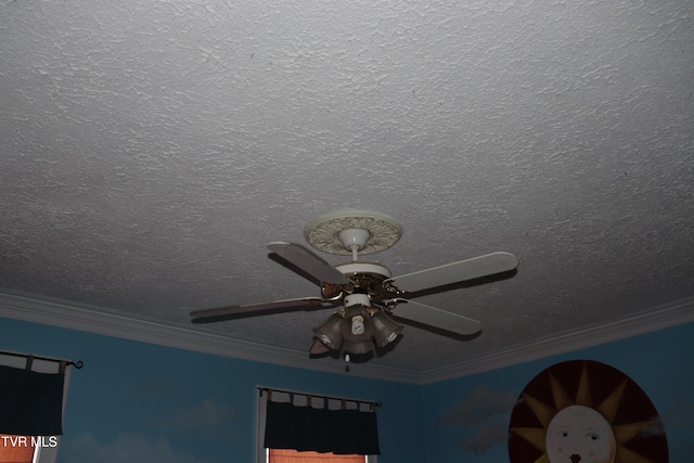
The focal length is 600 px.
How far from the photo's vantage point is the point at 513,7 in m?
1.51

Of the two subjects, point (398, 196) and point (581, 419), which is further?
point (581, 419)

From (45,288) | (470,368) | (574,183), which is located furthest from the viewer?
(470,368)

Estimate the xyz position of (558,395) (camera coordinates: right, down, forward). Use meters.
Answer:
(1.48, 1.15, 4.20)

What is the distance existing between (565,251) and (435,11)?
5.74ft

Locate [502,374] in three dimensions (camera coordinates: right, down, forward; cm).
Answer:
(120, 111, 464)

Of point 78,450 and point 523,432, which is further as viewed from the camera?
point 523,432

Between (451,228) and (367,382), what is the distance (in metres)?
2.56

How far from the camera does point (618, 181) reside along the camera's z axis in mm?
2334

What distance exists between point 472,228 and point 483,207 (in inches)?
7.5

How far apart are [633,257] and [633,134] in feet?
3.70

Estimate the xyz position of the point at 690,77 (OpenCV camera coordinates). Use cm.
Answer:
(103, -46, 180)

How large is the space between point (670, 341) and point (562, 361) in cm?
74

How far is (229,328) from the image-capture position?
3887 millimetres

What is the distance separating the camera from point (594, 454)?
3.88 metres

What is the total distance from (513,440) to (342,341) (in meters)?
2.68

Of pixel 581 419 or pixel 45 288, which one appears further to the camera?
pixel 581 419

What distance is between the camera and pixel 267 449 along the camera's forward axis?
4.06 meters

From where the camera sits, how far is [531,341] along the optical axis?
4.38 meters

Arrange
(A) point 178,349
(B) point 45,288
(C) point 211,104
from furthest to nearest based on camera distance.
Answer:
1. (A) point 178,349
2. (B) point 45,288
3. (C) point 211,104

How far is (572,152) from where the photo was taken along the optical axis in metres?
2.15

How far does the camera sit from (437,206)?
2.46m

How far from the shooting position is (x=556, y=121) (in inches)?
77.7
